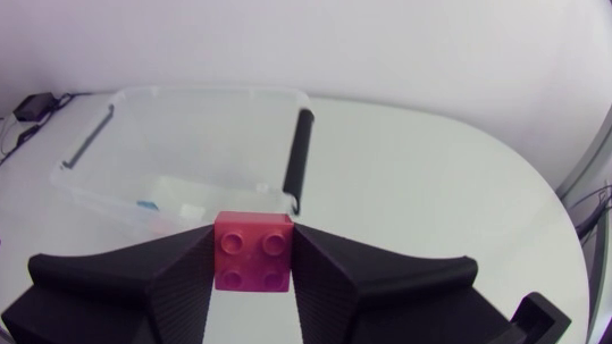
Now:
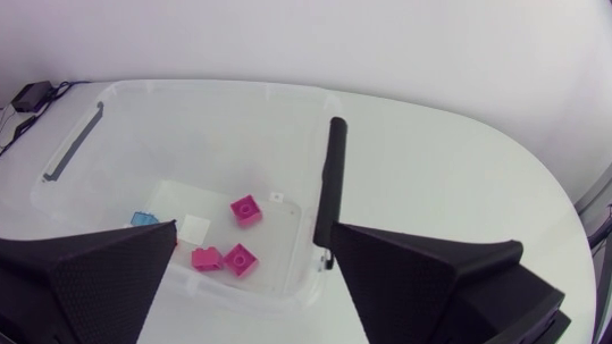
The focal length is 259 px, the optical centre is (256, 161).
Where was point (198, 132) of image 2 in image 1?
[194, 130]
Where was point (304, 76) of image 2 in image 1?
[288, 85]
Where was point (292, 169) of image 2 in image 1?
[274, 160]
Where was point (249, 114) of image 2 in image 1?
[236, 112]
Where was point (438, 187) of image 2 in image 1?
[410, 177]
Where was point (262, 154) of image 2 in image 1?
[248, 148]
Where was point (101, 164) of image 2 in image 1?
[111, 157]
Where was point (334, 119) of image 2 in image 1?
[302, 111]
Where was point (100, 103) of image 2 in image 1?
[111, 106]
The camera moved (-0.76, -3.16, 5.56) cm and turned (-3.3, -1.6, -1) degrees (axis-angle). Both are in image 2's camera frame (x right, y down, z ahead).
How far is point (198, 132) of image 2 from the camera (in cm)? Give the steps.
Same point in image 1: (194, 130)
Lens distortion: small
With the camera's turn undone = (194, 130) rotated by (3.3, 1.6, 1) degrees = (202, 114)
Disparity in y = 114 - 132 = -18 px
Pixels from centre = 114 - 161 = -47 px
Depth = (focal length × move down - pixels from centre × move ahead) / disparity = (259 × (-3.16) - (-47) × 5.56) / (-18) = (-818.44 - (-261.32)) / (-18) = -557.12 / (-18) = 31.0 cm
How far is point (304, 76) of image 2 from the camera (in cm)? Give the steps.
Same point in image 1: (288, 85)
Lens distortion: small
With the camera's turn undone = (288, 85) rotated by (3.3, 1.6, 1) degrees = (298, 69)
Disparity in y = 69 - 76 = -7 px, too small to triangulate
Depth by eye ≈ 51.0 cm
